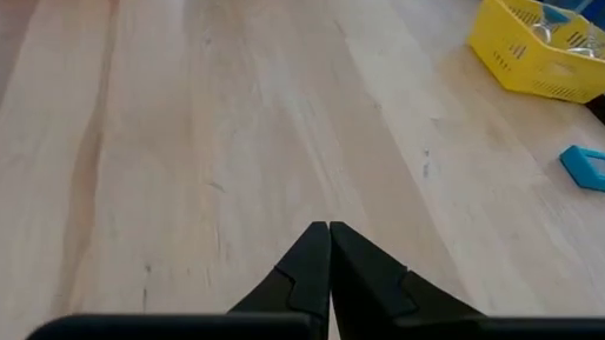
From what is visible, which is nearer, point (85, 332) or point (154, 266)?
point (85, 332)

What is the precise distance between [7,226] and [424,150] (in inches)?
9.77

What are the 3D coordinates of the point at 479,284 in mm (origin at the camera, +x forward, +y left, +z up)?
(218, -100, -64)

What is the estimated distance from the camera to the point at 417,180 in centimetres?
25.7

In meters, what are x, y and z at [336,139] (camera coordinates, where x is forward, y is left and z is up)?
(0.255, -0.022, 0.020)

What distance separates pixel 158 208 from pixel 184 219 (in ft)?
0.043

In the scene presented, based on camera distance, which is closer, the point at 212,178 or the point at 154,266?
the point at 154,266

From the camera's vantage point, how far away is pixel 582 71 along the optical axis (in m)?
0.381

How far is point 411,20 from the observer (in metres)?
0.434

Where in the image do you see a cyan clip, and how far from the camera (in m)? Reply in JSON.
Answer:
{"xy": [603, 170], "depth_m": 0.330}

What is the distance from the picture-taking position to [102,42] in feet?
0.777

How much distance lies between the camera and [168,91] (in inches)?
9.05

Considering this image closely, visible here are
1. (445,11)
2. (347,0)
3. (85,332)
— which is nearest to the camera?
(85,332)

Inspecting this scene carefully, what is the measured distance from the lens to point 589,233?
0.286 m

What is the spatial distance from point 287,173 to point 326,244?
134mm

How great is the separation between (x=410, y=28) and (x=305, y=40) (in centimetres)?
15.1

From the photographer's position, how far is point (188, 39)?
27.0cm

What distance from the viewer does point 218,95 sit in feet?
0.797
